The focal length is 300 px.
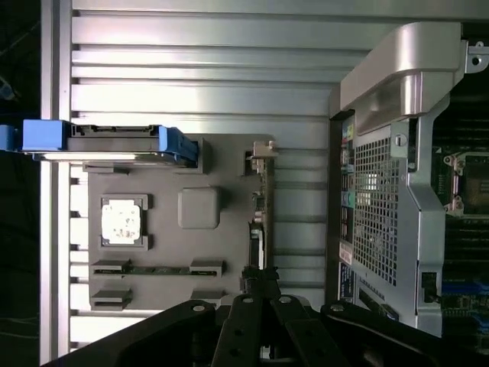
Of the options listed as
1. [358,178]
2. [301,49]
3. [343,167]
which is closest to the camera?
[358,178]

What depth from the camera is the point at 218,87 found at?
14.07 inches

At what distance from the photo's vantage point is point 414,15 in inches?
13.84

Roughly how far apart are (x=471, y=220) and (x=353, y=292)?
15.7cm

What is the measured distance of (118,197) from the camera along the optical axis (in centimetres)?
34.0

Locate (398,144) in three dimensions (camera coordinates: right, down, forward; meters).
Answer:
(0.106, -0.029, 0.204)

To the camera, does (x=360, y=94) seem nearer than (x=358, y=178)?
Yes

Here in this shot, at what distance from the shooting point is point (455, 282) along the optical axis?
33.8 cm

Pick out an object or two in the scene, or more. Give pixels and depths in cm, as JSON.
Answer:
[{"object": "gpu", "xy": [262, 206], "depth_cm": 28.3}]

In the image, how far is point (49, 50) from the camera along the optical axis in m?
0.357

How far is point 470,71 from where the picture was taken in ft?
0.624

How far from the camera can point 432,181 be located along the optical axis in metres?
0.338

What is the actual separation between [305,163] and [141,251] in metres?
0.215

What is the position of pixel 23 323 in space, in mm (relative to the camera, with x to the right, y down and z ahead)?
(-916, 570, 1241)

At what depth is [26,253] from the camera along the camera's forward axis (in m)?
1.228

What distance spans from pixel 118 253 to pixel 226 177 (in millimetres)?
155

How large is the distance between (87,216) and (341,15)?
38.9 cm

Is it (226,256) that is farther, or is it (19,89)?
(19,89)
